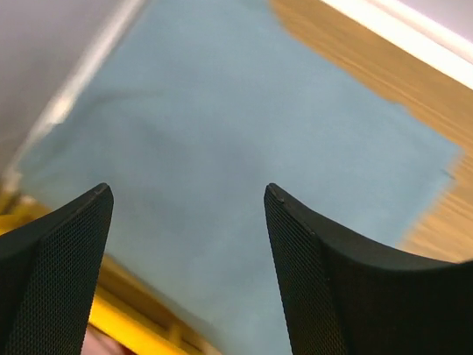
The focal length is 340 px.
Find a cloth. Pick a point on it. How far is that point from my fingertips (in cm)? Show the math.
Where the fingertips would meet: at (186, 192), depth ≈ 14.9 cm
Cloth: at (209, 107), depth ≈ 24.5 cm
Forward = object depth − fingertip depth = 24.5 − 14.9 = 9.6 cm
Right of the fingertips ≈ 1.3 cm
Down from the fingertips ≈ -4.8 cm
Distance = √(forward² + right² + down²) = √(9.6² + 1.3² + (-4.8)²) = 10.8 cm
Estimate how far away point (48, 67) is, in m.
0.28
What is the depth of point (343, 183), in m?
0.24
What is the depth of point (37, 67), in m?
0.28
